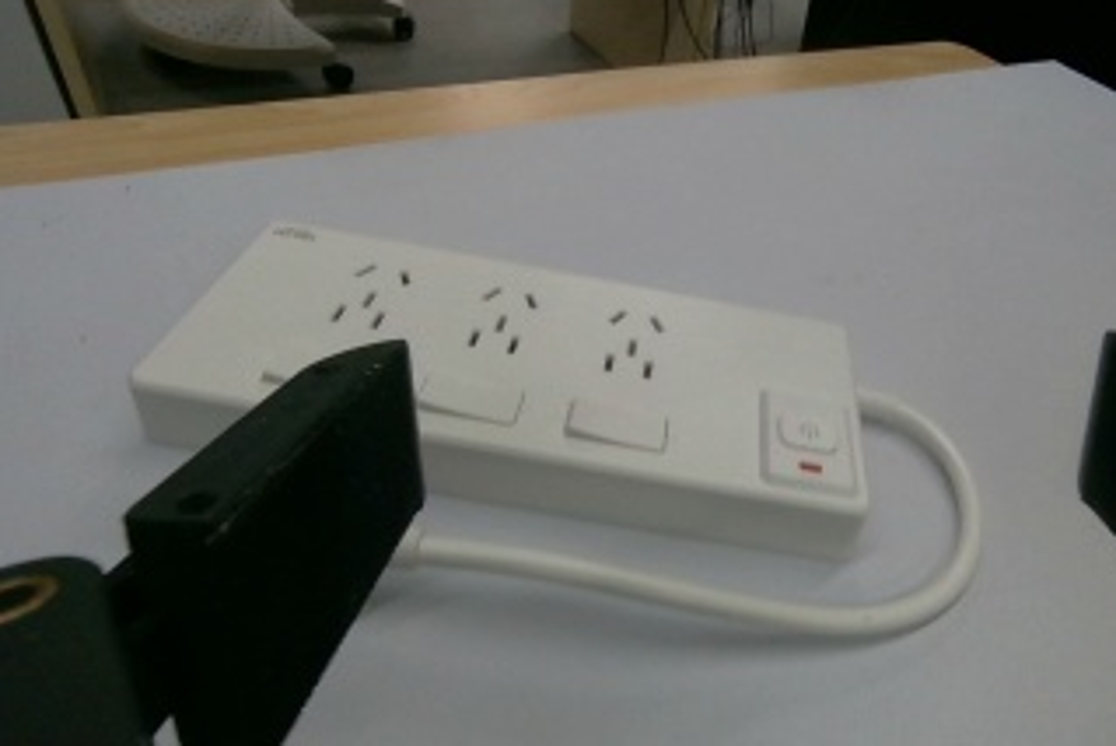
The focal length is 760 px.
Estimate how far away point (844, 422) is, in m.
0.241
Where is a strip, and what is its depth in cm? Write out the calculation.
Pixel: (509, 380)
Opposite edges: (175, 323), (858, 444)
Span in pixels = sqrt((858 - 175)^2 + (444 - 323)^2) = 694 px
True span ≈ 21.0 cm
Distance from the camera = focal length * true span / span in pixels = 760 * 21.0 / 694 = 23.0 cm
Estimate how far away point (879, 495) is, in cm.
25.3
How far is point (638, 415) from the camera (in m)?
0.228
